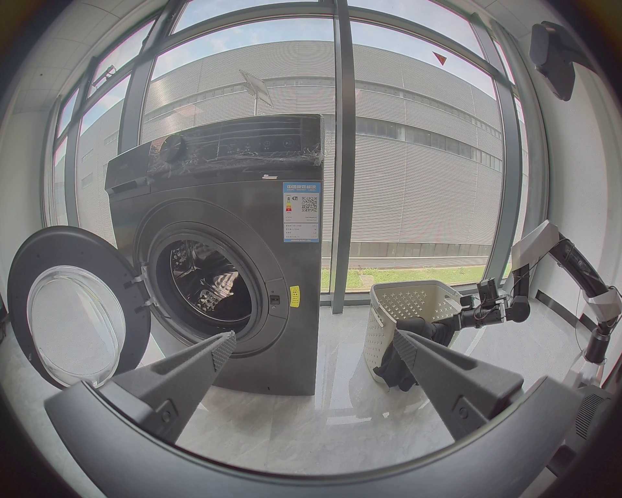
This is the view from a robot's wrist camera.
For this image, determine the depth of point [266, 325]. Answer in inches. roughly 15.4 inches
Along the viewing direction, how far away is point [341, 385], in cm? roughly 55.8 centimetres
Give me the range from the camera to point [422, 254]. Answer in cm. roughly 104.8 centimetres
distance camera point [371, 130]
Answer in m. roughly 0.780 metres
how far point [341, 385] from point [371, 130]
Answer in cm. roughly 123.5 centimetres
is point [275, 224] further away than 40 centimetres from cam no
